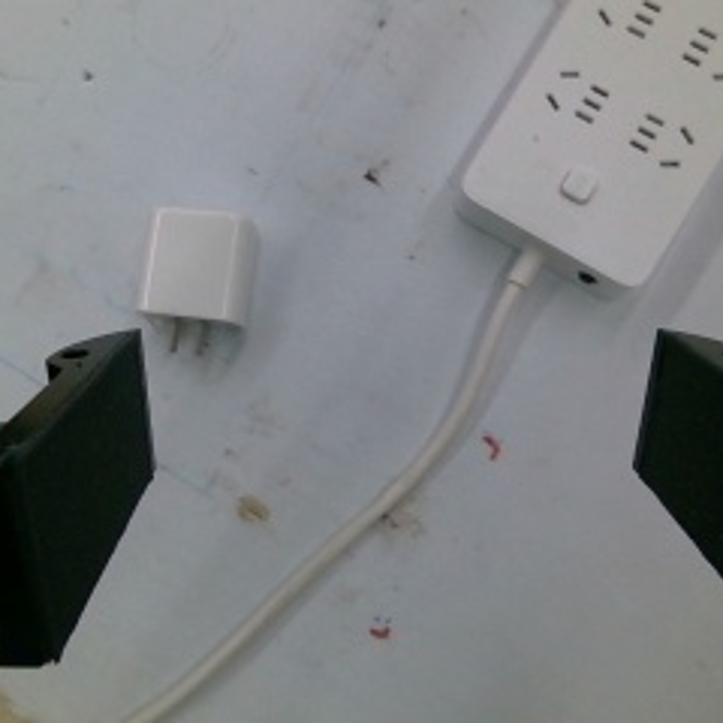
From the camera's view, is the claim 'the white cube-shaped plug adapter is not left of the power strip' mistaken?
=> yes
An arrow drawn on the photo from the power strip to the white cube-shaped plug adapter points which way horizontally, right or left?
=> left
